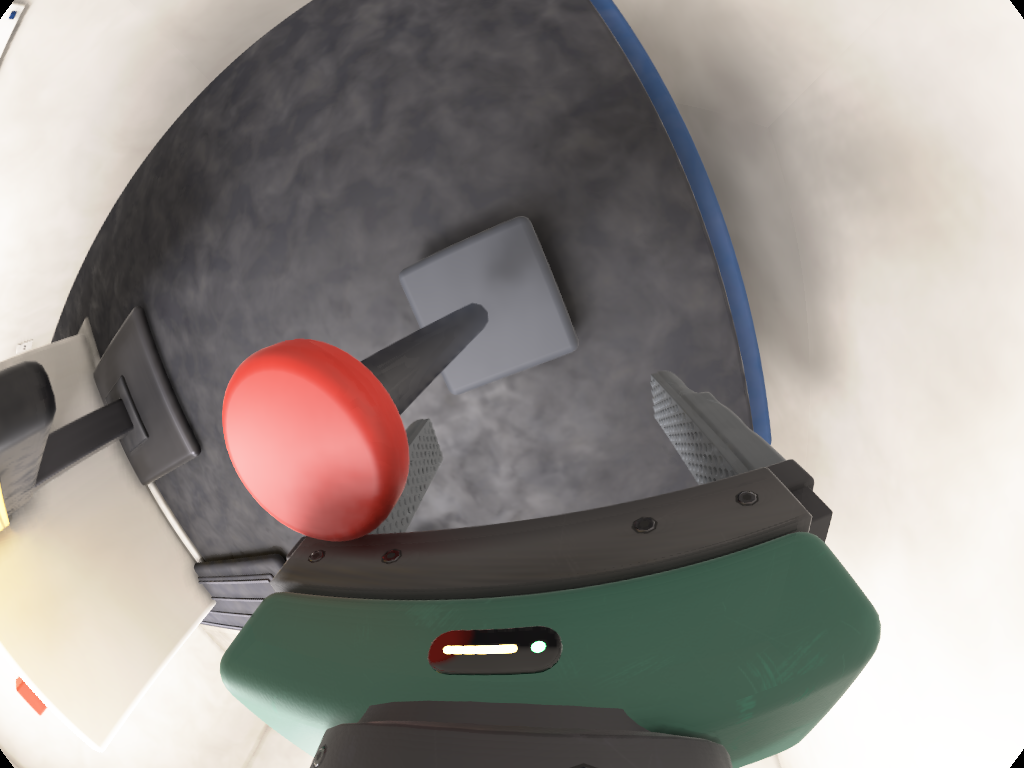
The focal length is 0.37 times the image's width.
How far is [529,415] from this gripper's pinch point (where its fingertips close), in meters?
0.19

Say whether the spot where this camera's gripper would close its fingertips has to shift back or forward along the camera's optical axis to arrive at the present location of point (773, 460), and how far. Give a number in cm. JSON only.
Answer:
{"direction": "back", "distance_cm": 10.2}

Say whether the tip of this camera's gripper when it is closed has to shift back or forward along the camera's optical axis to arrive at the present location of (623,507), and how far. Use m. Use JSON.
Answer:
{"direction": "back", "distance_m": 0.115}

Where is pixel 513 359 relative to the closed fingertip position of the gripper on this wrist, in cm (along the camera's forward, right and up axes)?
(12.6, -1.4, 3.7)

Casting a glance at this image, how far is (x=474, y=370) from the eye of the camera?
0.32 meters

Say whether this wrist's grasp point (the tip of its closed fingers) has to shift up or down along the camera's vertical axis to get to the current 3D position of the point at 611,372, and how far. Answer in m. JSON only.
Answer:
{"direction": "up", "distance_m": 0.028}

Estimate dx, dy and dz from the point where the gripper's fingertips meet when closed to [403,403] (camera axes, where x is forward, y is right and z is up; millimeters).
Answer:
(-83, -45, 12)

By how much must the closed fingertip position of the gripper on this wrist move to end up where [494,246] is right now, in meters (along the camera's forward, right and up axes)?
(0.099, -0.029, 0.125)

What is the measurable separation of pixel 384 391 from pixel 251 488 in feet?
0.13

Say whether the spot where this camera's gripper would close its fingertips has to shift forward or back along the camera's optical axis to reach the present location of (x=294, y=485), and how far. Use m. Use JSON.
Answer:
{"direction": "back", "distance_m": 0.118}

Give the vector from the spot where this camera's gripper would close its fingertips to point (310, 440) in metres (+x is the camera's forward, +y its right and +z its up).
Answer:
(-0.122, -0.052, 0.007)

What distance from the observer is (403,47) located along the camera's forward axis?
0.885ft

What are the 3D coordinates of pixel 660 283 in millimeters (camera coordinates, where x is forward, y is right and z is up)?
(327, 138, 94)

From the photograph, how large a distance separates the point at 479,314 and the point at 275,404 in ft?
0.57

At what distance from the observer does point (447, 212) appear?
12.77 inches

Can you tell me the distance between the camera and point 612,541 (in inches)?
2.40

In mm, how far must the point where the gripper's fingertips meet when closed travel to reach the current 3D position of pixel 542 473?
227

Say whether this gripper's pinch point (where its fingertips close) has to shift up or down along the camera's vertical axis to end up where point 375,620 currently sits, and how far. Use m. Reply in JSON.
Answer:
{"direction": "down", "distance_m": 0.022}

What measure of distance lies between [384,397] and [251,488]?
0.04m

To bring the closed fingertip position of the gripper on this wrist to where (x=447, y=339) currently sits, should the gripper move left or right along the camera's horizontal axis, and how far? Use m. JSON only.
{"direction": "left", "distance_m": 0.041}
